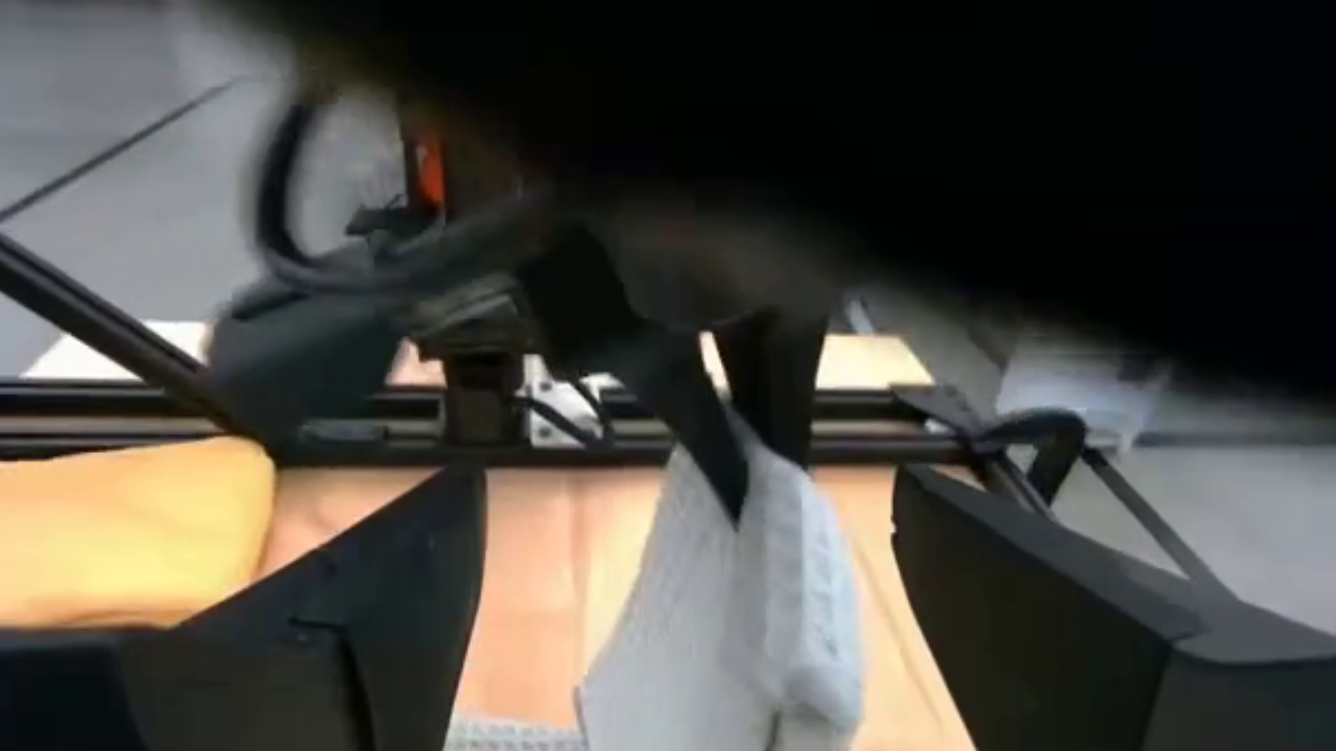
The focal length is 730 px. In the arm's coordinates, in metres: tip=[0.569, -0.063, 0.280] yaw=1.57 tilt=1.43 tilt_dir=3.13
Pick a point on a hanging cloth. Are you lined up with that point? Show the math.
Hanging cloth: at (747, 598)
Spot straight below the gripper: (697, 493)
Offset right in the picture ≈ 0.015 m
Offset up in the picture ≈ 0.017 m (measured parallel to the ground, though from here the point appears below the landing spot)
Picture right, in the arm's axes = (cos(yaw), sin(yaw)) = (cos(1.57), sin(1.57)) = (0.001, 1.000)
Picture up, in the arm's axes = (-sin(yaw), cos(yaw)) = (-1.000, 0.001)
Move = offset right × picture right + offset up × picture up = 0.015 × (0.001, 1.000) + 0.017 × (-1.000, 0.001) = (-0.017, 0.015) m
Target = tip + move = (0.569, -0.063) + (-0.017, 0.015) = (0.552, -0.048) m
Distance to move = √((-0.017)² + 0.015²) = 0.023 m
Lined up (within 0.02 m)? 0.023 ≥ 0.02, so no
